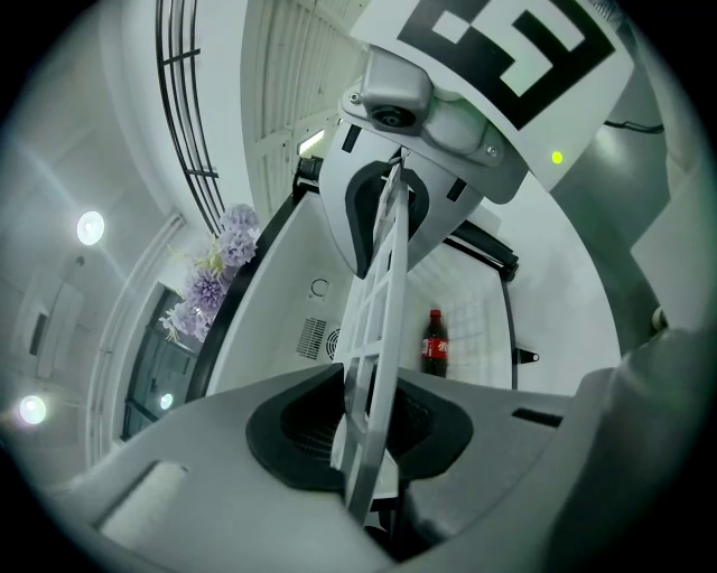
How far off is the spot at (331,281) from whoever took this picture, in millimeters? roughly 417mm
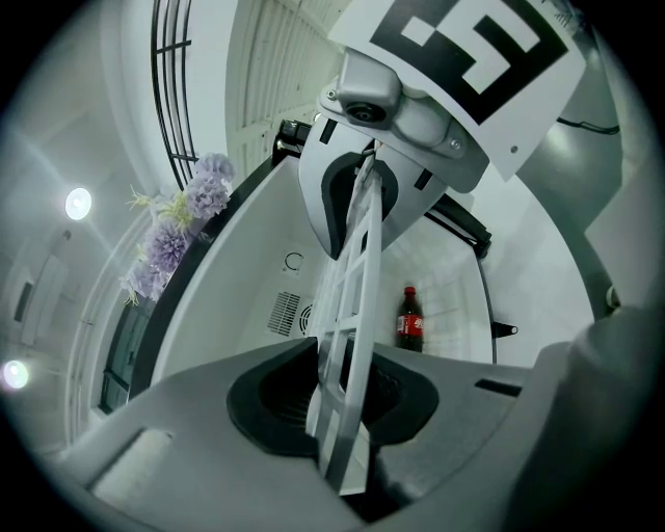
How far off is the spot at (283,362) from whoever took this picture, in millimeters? roughly 64mm
